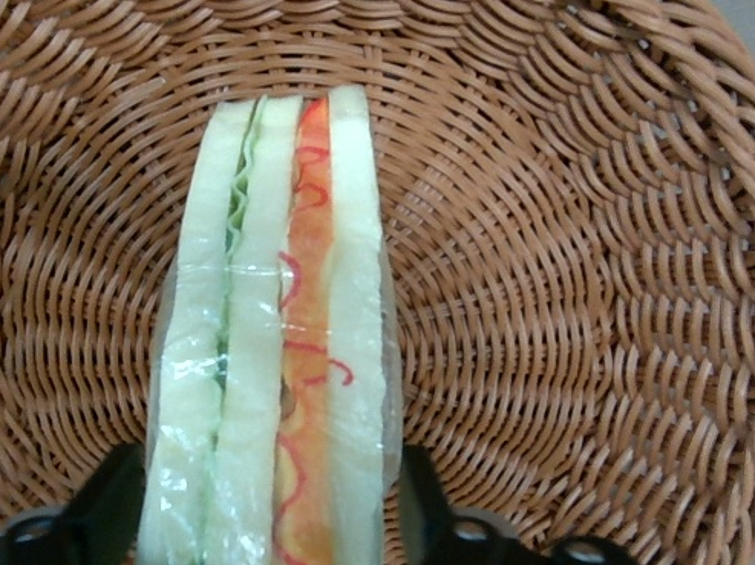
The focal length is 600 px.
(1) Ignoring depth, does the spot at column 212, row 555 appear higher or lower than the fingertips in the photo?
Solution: Lower.
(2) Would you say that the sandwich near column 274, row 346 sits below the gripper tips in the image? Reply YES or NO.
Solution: NO.
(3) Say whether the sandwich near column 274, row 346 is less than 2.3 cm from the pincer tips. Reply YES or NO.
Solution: NO.
